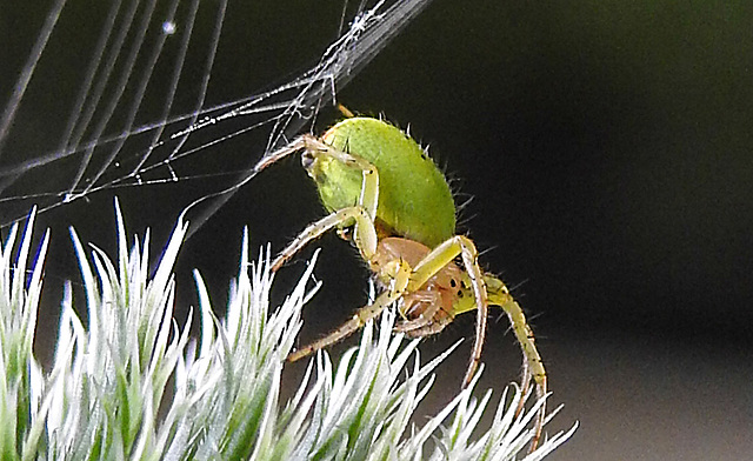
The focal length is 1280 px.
Give an estimate of the distance between the surface at <426, 179> and the surface at <57, 258>. No need to be exact. Answer in a sentence.
As the crow flies, the surface at <426, 179> to the surface at <57, 258> is 2 cm.
From the camera, how far is the green spider seen at <401, 238>? No need to be exact. Answer in a sentence.
The camera is separated from the green spider seen at <401, 238> by 4 cm.
the surface at <426, 179> further than 2 cm from cam
True or false?
True
Which of the surface at <57, 258> or the surface at <117, 374> is the shorter distance from the camera? Answer in a sentence.
For the surface at <57, 258> versus the surface at <117, 374>, closer to the camera is the surface at <117, 374>.
Please tell me the depth of the surface at <160, 127> as seen from the camera. No need to be exact. Answer in a sentence.
The distance between the lens and the surface at <160, 127> is 4 cm.
